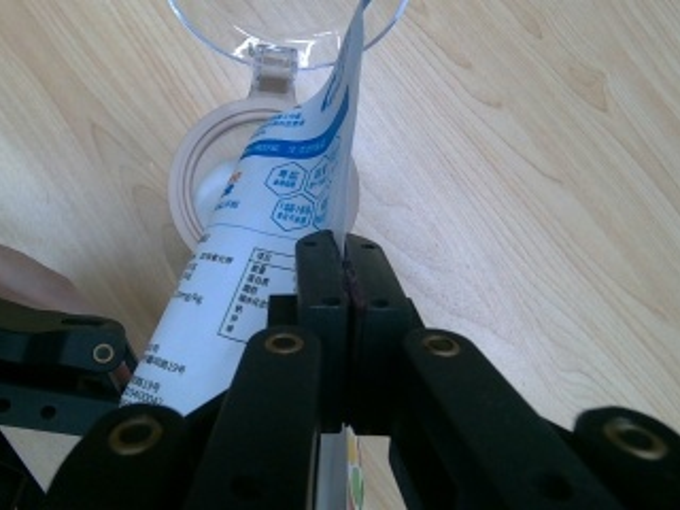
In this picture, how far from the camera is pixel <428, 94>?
30.9 cm

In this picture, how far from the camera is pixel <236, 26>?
29.0 cm

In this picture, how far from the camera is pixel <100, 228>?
25.9 cm

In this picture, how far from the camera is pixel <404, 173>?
29.9 cm

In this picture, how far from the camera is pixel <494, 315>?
29.9 cm

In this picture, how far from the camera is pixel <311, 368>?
6.7 cm

